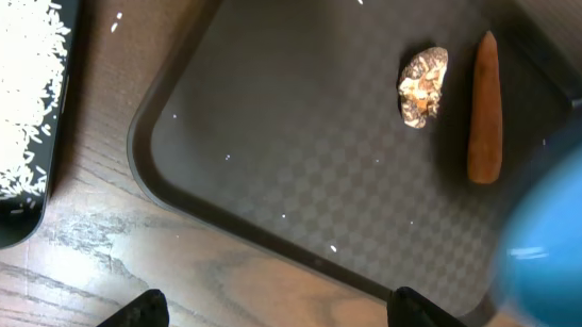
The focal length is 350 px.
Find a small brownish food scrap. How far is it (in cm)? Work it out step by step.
Position in the image: (421, 78)
Edge pixels: (412, 126), (428, 49)
Size in pixels = sqrt((428 - 412)^2 + (126 - 49)^2) = 79 px
Physical size: about 6.2 cm
Depth = focal length * physical size / size in pixels = 350 * 6.2 / 79 = 27.5 cm
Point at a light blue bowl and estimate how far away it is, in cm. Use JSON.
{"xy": [537, 268], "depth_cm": 27.0}
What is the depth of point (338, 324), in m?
0.327
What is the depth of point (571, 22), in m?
0.354
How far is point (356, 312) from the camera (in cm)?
33.1
